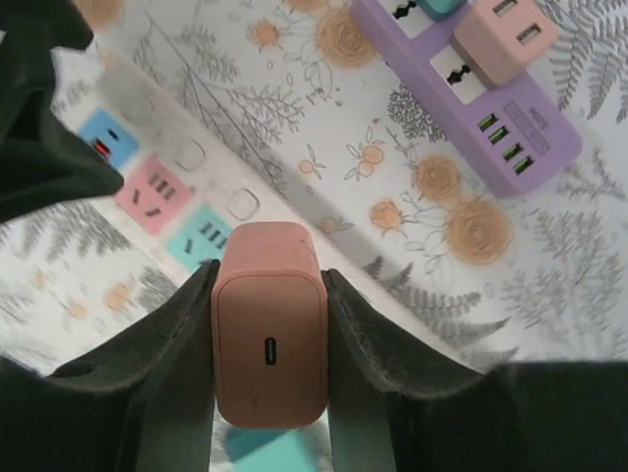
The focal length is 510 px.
In camera coordinates, the pink plug at pixel (270, 357) has a depth of 120 mm.
In camera coordinates, the white power strip at pixel (171, 194) has a depth of 288 mm.
In camera coordinates, the purple strip at pixel (497, 116) has a depth of 296 mm.
In camera coordinates, the point at (192, 184) has a depth of 288 mm.
In camera coordinates, the point at (566, 330) has a depth of 325 mm.
In camera coordinates, the point at (365, 131) has a depth of 324 mm.
From the viewpoint of this photo, the point at (424, 106) is 322 mm away.
In camera coordinates, the point at (398, 33) has a depth of 295 mm.
